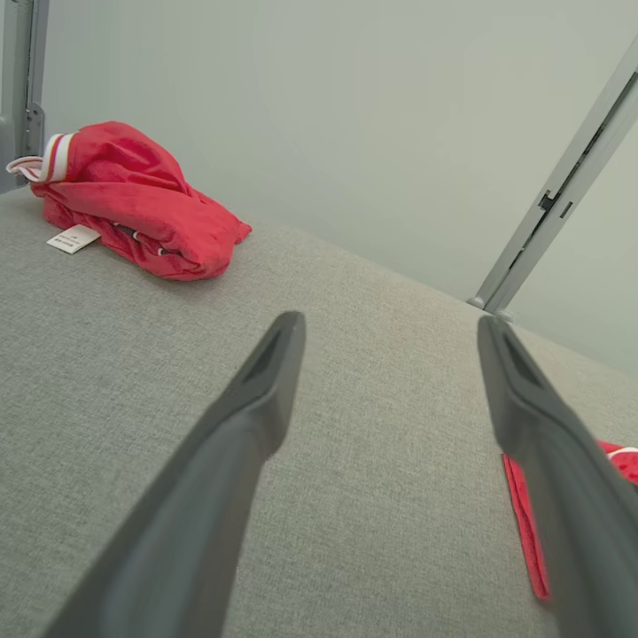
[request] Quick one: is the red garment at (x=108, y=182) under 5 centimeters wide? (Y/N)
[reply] N
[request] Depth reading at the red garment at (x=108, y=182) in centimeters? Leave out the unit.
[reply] 33.4
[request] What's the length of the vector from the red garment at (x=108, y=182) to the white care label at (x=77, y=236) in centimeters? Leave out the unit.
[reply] 5.3
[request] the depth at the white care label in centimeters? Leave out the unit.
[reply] 34.7
